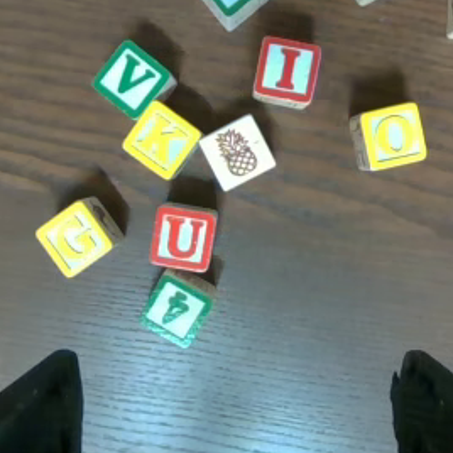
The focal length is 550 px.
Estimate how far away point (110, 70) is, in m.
0.277
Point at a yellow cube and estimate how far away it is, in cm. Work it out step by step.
Pixel: (81, 232)
Endpoints: (63, 212), (96, 259)
Size in the image = √((96 − 63)² + (259 − 212)²) = 57 px
Physical size ≈ 2.9 cm
Distance from the camera = focal length × physical size / size in the image = 550 × 2.9 / 57 = 28.0 cm
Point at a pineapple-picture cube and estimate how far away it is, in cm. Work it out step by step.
Pixel: (235, 147)
Endpoints: (212, 166), (265, 139)
Size in the image = √((265 − 212)² + (166 − 139)²) = 59 px
Physical size ≈ 3.0 cm
Distance from the camera = focal length × physical size / size in the image = 550 × 3.0 / 59 = 28.0 cm
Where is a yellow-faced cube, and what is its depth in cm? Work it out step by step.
Pixel: (386, 129)
Endpoints: (355, 145), (422, 129)
Size in the image = √((422 − 355)² + (145 − 129)²) = 69 px
Physical size ≈ 3.4 cm
Distance from the camera = focal length × physical size / size in the image = 550 × 3.4 / 69 = 27.1 cm
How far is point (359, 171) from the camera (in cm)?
30.9
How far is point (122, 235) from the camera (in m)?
0.307
